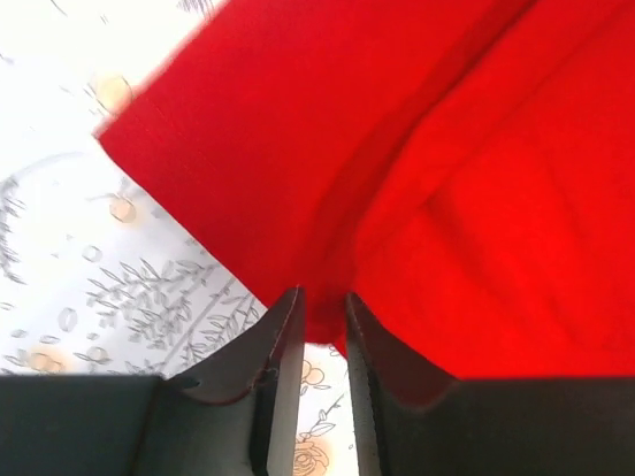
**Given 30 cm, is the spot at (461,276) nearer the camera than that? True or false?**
true

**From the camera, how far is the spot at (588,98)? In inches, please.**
I'd say 6.5 in.

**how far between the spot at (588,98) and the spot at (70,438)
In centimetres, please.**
Close to 19.0 cm.

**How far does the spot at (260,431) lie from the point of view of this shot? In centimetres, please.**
That's 6.3 cm.

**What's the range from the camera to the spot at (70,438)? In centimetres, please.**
Approximately 3.0 cm.

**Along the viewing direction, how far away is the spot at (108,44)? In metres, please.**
It's about 0.155 m away.

